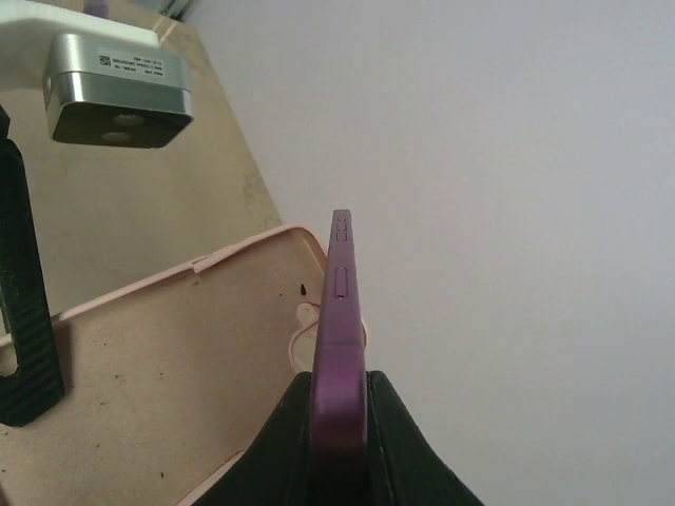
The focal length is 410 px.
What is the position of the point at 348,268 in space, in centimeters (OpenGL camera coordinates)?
(0.3, -0.5, -11.7)

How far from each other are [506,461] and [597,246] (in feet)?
0.97

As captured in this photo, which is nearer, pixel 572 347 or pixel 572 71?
pixel 572 71

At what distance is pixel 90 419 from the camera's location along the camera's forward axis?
13.9 cm

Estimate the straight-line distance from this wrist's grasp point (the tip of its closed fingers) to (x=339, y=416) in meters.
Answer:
0.03

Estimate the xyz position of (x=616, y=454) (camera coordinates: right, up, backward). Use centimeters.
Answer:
(31.3, -22.9, -45.8)

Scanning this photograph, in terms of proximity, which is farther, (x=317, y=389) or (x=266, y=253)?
(x=266, y=253)

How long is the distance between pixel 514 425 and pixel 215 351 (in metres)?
0.47

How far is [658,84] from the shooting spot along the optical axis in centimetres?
39.0

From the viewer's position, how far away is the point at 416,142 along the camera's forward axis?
0.53m

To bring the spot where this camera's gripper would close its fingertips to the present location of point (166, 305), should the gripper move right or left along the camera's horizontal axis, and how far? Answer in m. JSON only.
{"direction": "left", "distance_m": 0.068}

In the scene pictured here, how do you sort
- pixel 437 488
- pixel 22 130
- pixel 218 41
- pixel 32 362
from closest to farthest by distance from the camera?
pixel 437 488
pixel 32 362
pixel 22 130
pixel 218 41

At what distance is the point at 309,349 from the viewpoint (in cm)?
19.1

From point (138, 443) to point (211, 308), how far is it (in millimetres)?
56

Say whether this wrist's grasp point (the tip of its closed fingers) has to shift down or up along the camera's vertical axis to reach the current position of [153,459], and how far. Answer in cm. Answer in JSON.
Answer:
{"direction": "down", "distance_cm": 3.8}

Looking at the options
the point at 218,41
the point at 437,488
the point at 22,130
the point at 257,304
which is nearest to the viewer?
the point at 437,488

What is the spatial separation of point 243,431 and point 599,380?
17.71 inches

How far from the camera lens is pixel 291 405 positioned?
2.93 inches

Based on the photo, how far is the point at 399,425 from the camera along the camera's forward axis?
0.221ft

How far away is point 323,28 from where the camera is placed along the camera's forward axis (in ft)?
1.88

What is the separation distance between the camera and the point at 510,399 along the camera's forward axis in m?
0.51

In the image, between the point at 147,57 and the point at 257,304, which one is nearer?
the point at 147,57

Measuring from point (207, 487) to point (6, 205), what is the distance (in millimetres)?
107

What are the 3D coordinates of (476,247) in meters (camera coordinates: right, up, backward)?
(0.170, 0.004, -0.507)

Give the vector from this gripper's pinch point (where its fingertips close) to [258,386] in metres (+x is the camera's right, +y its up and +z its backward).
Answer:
(-0.033, -0.023, -0.074)

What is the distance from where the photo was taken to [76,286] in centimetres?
38.9

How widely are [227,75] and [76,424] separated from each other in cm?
65.6
